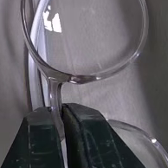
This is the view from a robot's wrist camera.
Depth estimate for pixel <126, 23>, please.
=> Looking through the camera, pixel <126, 23> is about 13.6cm away.
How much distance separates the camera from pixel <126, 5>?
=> The camera sees pixel <126, 5> at a depth of 13.7cm.
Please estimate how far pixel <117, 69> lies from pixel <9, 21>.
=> The real-world distance between pixel <117, 69> and pixel <9, 21> is approximately 4.6cm.
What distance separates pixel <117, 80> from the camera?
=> Pixel <117, 80> lies at roughly 13.3cm from the camera.
